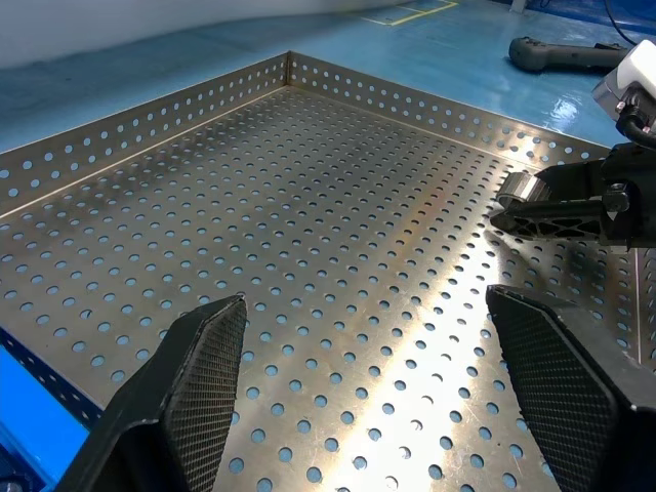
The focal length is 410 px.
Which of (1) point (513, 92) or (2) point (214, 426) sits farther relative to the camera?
(1) point (513, 92)

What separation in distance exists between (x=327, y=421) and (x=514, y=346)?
0.121 metres

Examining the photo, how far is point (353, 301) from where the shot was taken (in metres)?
0.245

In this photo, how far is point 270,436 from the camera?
18.2 centimetres

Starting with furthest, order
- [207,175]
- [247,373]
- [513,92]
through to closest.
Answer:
[513,92] > [207,175] > [247,373]

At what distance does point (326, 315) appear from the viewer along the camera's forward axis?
0.236m

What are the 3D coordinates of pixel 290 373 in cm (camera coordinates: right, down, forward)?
(-1.9, 6.4, 20.5)

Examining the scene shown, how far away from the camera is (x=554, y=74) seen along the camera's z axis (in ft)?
2.181

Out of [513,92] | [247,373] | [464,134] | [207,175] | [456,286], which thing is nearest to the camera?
[247,373]

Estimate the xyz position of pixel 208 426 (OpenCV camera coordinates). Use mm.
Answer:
(-22, 34, 75)

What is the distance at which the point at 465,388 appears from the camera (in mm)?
207

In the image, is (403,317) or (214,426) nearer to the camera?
(214,426)

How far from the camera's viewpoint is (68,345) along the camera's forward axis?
0.673 ft

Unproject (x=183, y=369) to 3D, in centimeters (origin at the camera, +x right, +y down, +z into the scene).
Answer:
(-2.5, 2.1, 6.9)

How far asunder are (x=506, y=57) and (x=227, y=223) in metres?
0.666

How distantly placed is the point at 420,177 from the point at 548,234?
11.7 centimetres

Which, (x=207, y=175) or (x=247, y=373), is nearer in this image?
(x=247, y=373)

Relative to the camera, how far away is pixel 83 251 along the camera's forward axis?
25.7 cm

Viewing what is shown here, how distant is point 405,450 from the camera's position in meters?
0.187

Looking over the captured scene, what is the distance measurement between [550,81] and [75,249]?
693mm

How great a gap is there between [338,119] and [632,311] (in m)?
0.313

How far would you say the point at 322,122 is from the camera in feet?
1.393

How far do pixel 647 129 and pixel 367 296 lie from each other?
0.576 ft
